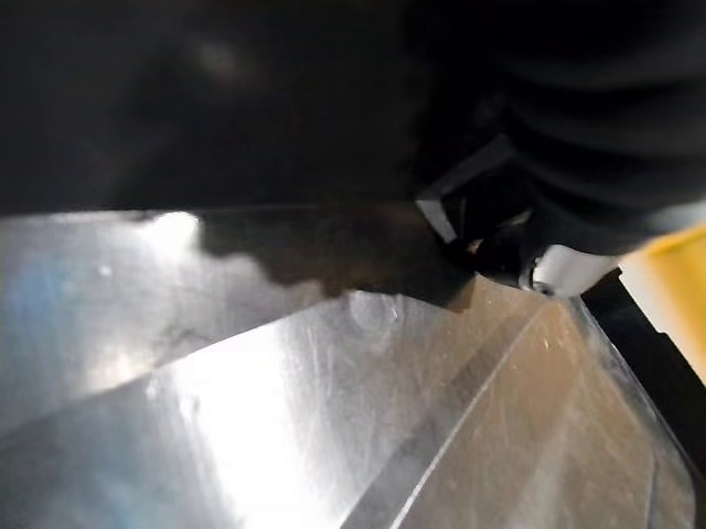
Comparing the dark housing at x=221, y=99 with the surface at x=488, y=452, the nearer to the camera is the dark housing at x=221, y=99.
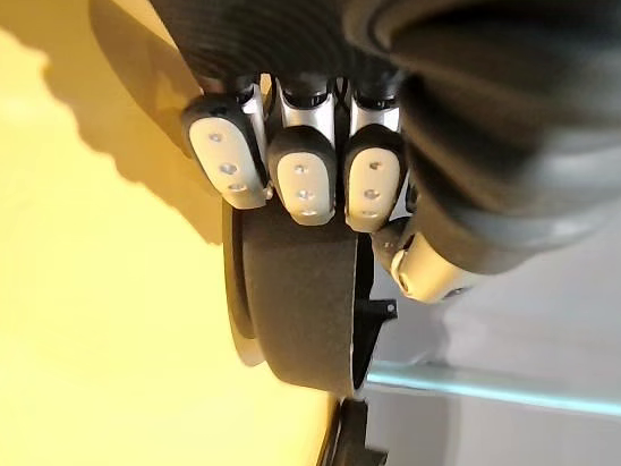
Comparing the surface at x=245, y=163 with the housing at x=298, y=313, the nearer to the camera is the surface at x=245, y=163.
